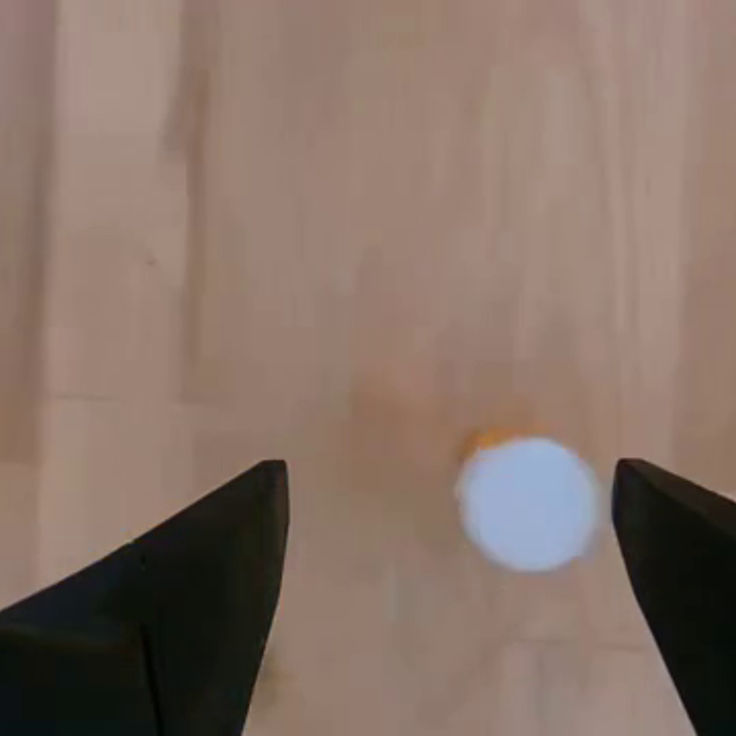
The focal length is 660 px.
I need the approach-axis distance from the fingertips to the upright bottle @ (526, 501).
15 millimetres
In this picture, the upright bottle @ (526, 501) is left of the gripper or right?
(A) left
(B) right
(B)
